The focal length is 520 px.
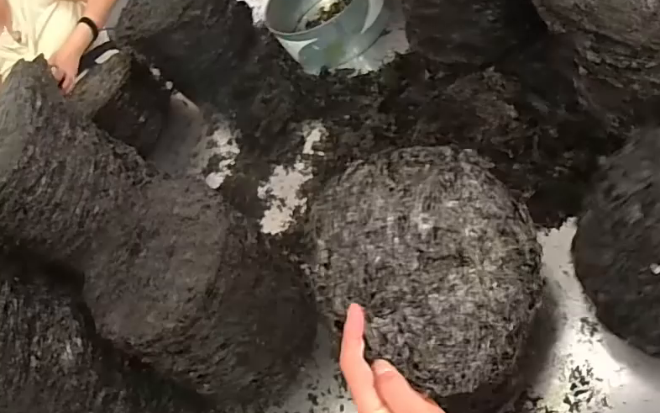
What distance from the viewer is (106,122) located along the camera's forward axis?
35.62 inches

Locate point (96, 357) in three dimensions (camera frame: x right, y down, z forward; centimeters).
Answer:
(-29.0, 17.8, 56.1)

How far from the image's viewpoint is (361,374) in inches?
14.04

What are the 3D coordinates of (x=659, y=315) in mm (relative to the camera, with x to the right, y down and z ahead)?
(251, 92, 341)

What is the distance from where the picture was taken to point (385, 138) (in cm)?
67.3

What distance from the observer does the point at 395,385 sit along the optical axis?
350mm

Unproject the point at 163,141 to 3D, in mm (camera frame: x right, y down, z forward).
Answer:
(-343, -123, 1011)

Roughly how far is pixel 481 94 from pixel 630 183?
0.272 meters

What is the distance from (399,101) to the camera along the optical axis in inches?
27.38

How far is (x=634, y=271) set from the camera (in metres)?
0.364

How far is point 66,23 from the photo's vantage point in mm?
1190

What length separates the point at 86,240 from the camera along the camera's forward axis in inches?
23.04

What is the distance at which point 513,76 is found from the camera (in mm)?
634

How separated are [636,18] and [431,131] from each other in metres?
0.298
